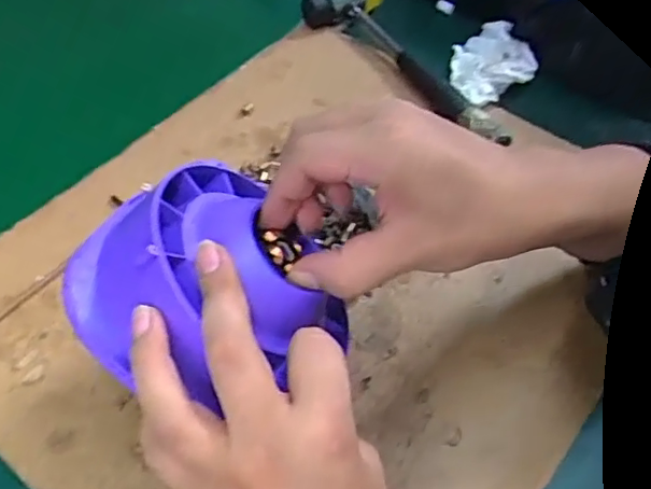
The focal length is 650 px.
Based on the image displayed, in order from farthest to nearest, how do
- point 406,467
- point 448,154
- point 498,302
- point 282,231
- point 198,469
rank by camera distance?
point 498,302
point 406,467
point 282,231
point 448,154
point 198,469

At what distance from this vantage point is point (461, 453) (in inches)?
15.12

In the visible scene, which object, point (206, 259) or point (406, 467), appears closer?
point (206, 259)

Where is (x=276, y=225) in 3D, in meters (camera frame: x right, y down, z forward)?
(-0.024, -0.009, 0.318)

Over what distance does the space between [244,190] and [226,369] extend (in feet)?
0.420

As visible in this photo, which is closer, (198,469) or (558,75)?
(198,469)

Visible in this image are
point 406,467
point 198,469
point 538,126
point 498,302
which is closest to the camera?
point 198,469

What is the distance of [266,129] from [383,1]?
0.666 feet

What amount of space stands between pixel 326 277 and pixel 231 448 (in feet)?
0.291

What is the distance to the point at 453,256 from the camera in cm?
30.2

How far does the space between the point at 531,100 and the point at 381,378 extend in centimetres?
29.4

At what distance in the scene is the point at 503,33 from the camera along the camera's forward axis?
581mm

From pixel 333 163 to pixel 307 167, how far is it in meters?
0.013

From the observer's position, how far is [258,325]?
29.7cm

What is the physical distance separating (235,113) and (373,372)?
258 millimetres

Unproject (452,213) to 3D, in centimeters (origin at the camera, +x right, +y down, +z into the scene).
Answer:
(5.7, -1.4, 29.2)

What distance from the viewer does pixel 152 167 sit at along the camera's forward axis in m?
0.515

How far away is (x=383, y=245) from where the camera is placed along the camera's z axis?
295 mm

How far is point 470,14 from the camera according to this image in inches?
25.99

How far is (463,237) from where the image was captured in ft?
0.975

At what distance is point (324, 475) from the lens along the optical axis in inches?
9.96

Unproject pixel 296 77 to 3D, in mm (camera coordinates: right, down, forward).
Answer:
(-26, -149, 575)

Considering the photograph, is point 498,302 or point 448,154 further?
point 498,302
